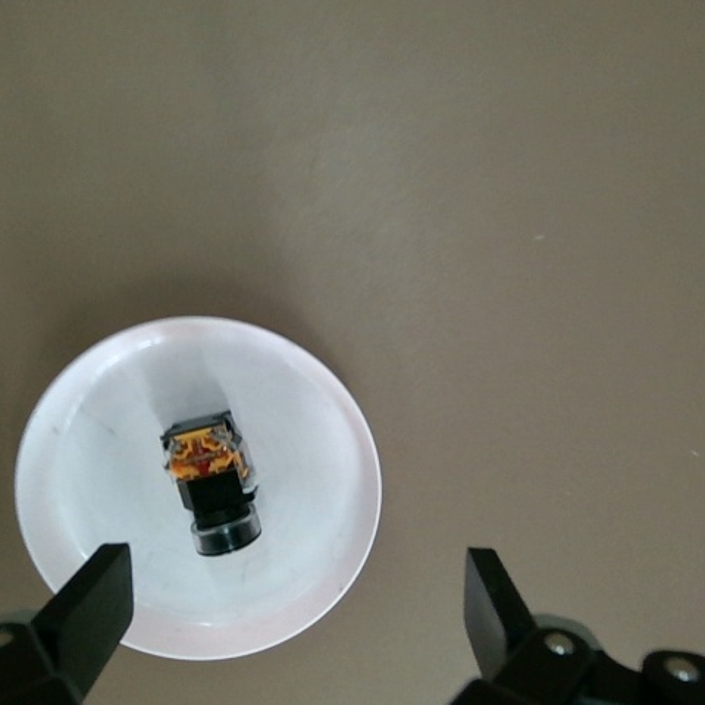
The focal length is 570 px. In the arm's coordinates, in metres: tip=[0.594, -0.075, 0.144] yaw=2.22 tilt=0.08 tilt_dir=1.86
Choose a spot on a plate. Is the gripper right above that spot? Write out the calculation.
Plate: at (303, 426)
Going straight down, the gripper lands at: (297, 429)
Error right in the picture: about 0.003 m
Error up in the picture: about 0.001 m
Picture right, in the arm's axes = (cos(yaw), sin(yaw)) = (cos(2.22), sin(2.22)) = (-0.605, 0.797)
Picture up, in the arm's axes = (-sin(yaw), cos(yaw)) = (-0.797, -0.605)
Move = error right * picture right + error up * picture up = 0.003 * (-0.605, 0.797) + 0.001 * (-0.797, -0.605) = (-0.003, 0.002) m
Target = tip + move = (0.594, -0.075) + (-0.003, 0.002) = (0.591, -0.073) m
Length of the move = sqrt((-0.003)^2 + 0.002^2) = 0.004 m
Lined up (within 0.02 m)? 0.004 < 0.02, so yes
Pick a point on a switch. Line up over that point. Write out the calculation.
Switch: at (210, 479)
Going straight down, the gripper lands at: (297, 429)
Error right in the picture: about -0.043 m
Error up in the picture: about -0.017 m
Picture right, in the arm's axes = (cos(yaw), sin(yaw)) = (cos(2.22), sin(2.22)) = (-0.605, 0.797)
Picture up, in the arm's axes = (-sin(yaw), cos(yaw)) = (-0.797, -0.605)
Move = error right * picture right + error up * picture up = -0.043 * (-0.605, 0.797) + (-0.017) * (-0.797, -0.605) = (0.040, -0.024) m
Target = tip + move = (0.594, -0.075) + (0.040, -0.024) = (0.634, -0.099) m
Length of the move = sqrt(0.040^2 + (-0.024)^2) = 0.047 m
Lined up to begin with (within 0.02 m)? 0.047 >= 0.02, so no
